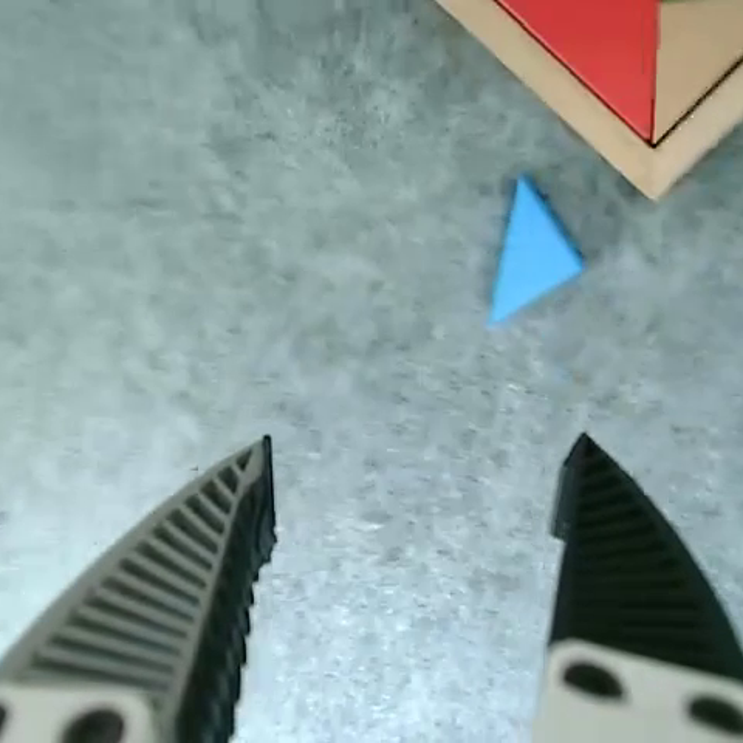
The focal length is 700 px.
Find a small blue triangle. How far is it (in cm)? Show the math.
Position in the image: (540, 259)
Edge pixels: (504, 249), (582, 266)
Apparent span = sqrt((582 - 504)**2 + (266 - 249)**2) = 80 px
Actual span ~ 2.4 cm
Depth = focal length * actual span / apparent span = 700 * 2.4 / 80 = 21.0 cm
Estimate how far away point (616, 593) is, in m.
0.088
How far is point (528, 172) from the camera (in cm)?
21.4
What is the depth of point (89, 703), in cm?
7.2
